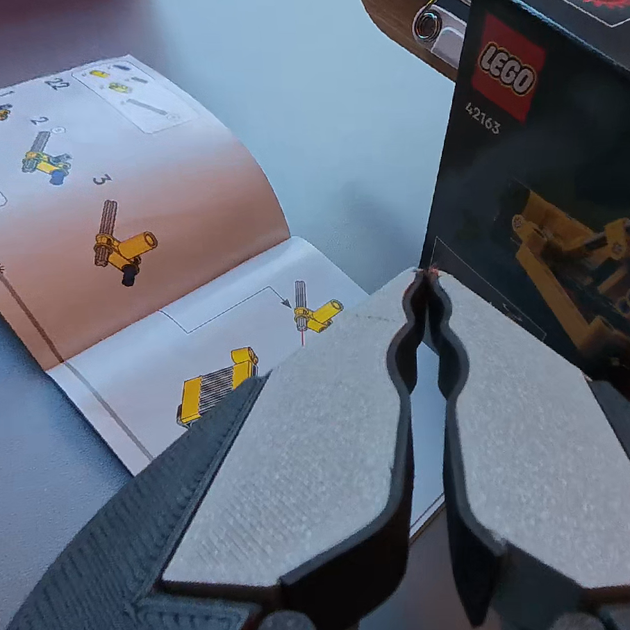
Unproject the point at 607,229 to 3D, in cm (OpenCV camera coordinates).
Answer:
(7.5, -2.2, 13.0)

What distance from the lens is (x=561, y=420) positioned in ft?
0.27

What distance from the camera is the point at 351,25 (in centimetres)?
36.3

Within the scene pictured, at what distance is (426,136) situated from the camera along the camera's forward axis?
295mm

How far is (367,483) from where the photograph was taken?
76mm

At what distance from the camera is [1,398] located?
196mm

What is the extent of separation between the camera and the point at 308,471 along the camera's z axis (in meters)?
0.08

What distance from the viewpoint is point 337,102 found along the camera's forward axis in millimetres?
308

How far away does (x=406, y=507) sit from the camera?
7.8 cm

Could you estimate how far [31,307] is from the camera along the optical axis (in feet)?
0.64
